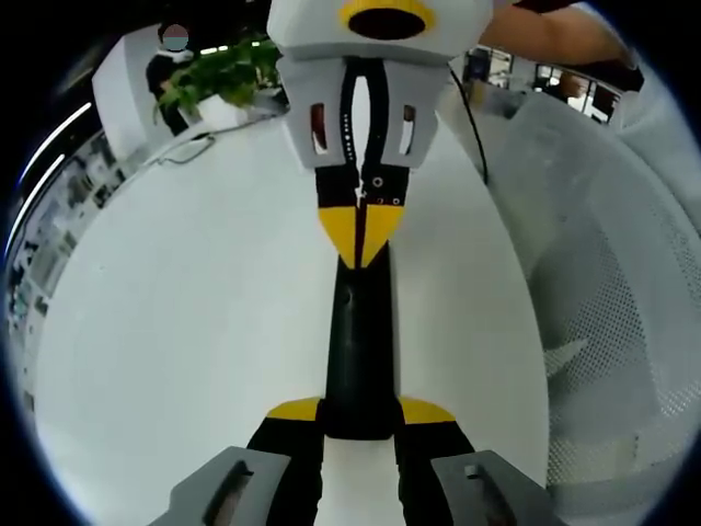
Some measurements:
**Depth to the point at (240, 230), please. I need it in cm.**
Around 21.0 cm

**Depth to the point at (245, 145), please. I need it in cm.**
Around 36.3 cm

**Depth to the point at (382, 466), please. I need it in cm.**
Around 10.1 cm

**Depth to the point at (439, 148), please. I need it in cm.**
Around 29.6 cm

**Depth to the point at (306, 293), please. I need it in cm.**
Around 16.7 cm

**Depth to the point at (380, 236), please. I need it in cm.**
Around 13.3 cm

